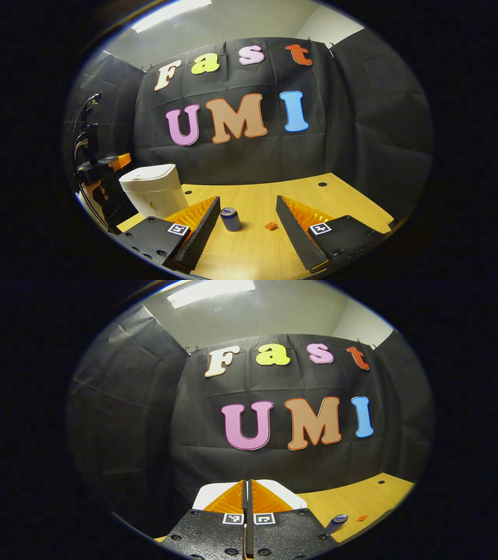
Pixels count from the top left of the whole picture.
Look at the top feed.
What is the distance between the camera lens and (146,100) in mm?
761

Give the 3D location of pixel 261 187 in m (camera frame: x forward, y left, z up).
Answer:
(0.776, -0.098, -0.256)

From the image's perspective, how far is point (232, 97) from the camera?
0.758 m

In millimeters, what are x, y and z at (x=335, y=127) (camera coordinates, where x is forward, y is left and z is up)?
(733, -638, 200)

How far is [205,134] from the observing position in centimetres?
81.4

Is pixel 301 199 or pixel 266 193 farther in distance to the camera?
pixel 266 193

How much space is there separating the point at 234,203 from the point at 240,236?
25.8cm

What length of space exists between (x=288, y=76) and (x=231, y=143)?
2.152 ft

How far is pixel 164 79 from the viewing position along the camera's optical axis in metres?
0.728

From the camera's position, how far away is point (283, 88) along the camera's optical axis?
727mm

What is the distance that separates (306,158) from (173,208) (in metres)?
0.811

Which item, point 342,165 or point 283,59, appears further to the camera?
point 342,165

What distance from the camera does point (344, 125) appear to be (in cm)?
72.1

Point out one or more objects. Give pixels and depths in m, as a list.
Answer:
- wooden table [295, 194]: 0.623 m
- small orange crumpled paper [271, 225]: 0.389 m
- blue pop can [230, 219]: 0.370 m
- white garbage bin [154, 191]: 0.297 m

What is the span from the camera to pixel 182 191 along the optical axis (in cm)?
46.4

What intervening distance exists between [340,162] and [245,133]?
751mm

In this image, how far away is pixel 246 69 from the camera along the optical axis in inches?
28.53

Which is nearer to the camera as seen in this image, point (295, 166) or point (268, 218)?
point (268, 218)
